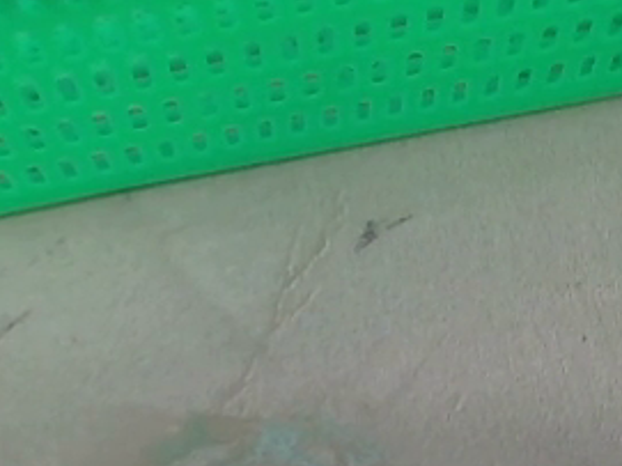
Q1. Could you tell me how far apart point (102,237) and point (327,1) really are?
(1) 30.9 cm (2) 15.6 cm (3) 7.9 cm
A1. (3) 7.9 cm

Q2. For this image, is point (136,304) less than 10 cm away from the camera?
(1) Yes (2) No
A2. (2) No

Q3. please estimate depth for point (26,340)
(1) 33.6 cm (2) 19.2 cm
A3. (2) 19.2 cm

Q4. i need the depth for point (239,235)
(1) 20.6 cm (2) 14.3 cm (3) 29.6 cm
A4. (1) 20.6 cm

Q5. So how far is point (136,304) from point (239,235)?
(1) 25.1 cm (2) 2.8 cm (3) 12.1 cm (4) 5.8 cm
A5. (2) 2.8 cm

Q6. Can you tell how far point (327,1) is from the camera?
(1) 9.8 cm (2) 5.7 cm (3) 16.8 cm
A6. (3) 16.8 cm

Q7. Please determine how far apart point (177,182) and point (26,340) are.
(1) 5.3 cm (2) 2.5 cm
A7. (1) 5.3 cm

